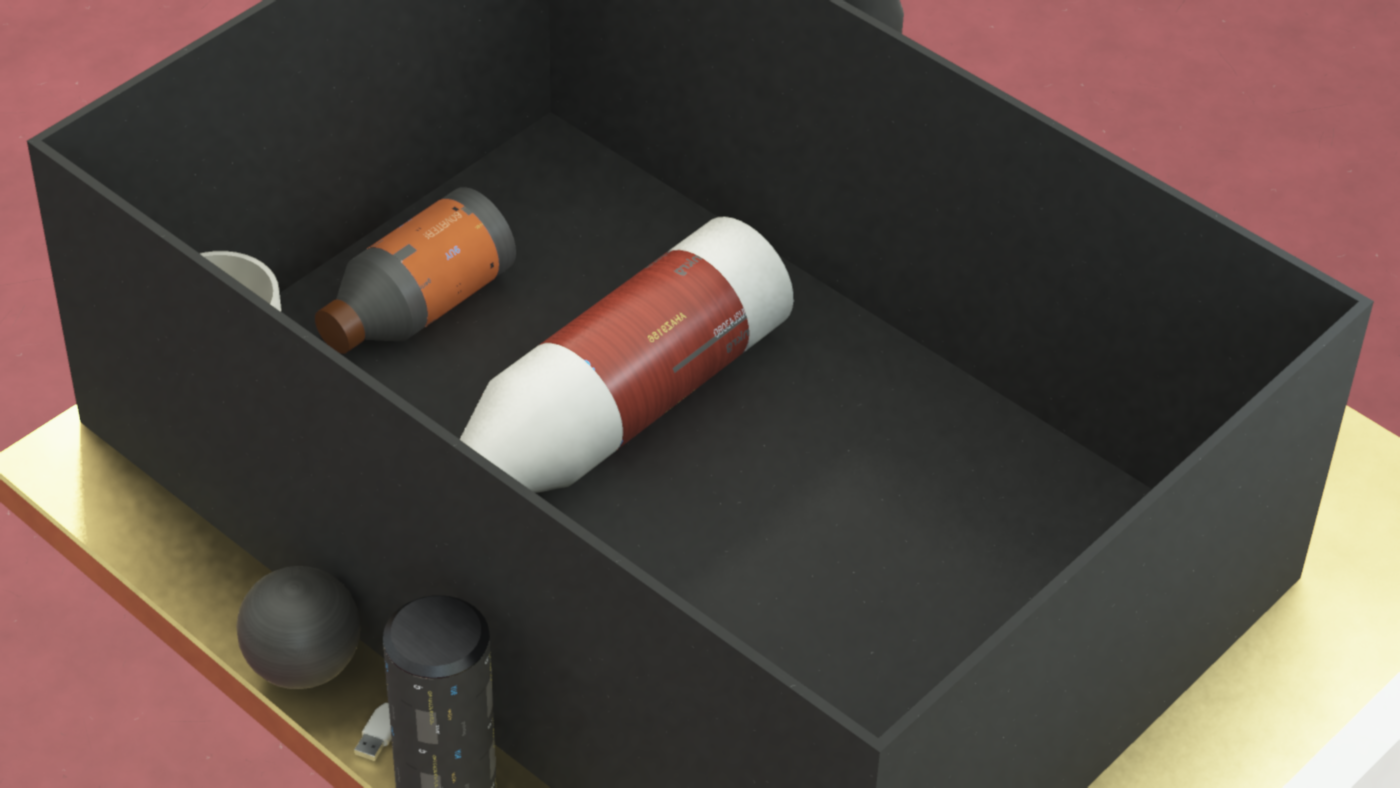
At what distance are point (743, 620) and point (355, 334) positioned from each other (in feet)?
0.98

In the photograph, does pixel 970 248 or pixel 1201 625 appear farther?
pixel 970 248

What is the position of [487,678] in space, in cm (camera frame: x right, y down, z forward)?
(-10.7, 14.3, 145.6)

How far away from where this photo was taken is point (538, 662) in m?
1.47

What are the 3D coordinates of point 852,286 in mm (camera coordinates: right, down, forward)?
(95, -67, 1795)

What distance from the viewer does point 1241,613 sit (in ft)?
5.26

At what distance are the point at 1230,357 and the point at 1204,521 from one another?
150 millimetres

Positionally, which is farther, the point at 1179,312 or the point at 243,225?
the point at 243,225

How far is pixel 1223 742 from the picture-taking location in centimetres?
157.3

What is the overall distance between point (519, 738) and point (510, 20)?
0.52 meters

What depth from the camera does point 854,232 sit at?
5.788ft

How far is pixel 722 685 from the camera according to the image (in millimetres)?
1354

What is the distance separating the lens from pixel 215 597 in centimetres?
162.8

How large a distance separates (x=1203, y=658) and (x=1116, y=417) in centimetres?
16.6

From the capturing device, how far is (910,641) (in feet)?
5.29

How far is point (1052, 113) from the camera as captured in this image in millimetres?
2912

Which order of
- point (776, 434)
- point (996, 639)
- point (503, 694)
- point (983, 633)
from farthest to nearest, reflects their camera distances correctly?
point (776, 434), point (983, 633), point (503, 694), point (996, 639)
